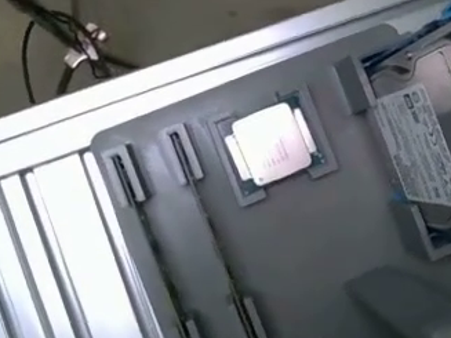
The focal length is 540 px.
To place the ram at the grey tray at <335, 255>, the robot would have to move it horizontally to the right in the image.
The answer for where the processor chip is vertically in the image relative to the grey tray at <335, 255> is up.
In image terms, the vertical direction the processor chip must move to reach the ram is down.
